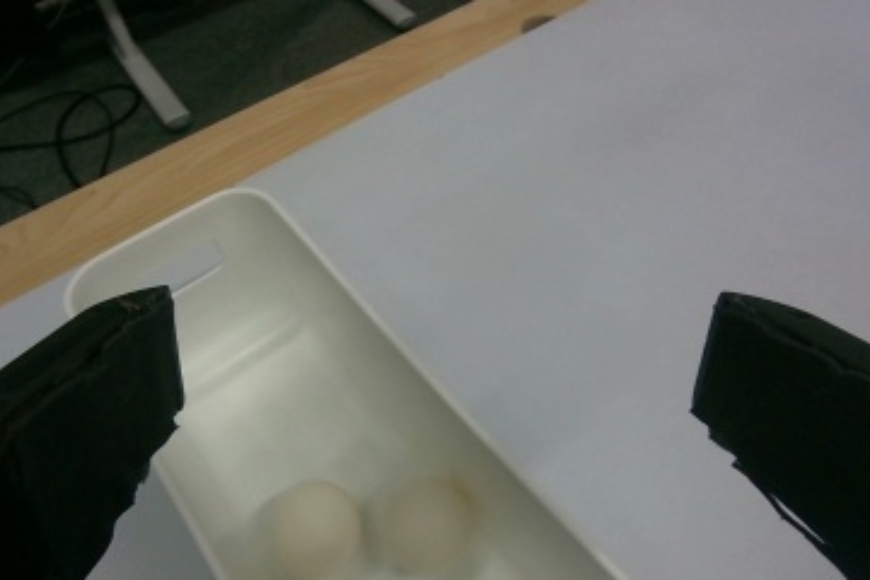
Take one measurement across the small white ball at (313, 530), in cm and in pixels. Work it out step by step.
Physical size ≈ 4.3 cm
Endpoints: (269, 530), (358, 530)
Size in pixels = 358 - 269 = 89 px
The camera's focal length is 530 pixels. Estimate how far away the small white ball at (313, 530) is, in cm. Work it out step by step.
Depth = focal length * physical size / size in pixels = 530 * 4.3 / 89 = 25.6 cm
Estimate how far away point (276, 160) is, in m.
0.427
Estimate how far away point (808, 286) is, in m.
0.319
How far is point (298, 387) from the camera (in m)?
0.292
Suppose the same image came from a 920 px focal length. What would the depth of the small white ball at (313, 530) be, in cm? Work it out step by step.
Depth = focal length * physical size / size in pixels = 920 * 4.3 / 89 = 44.4 cm
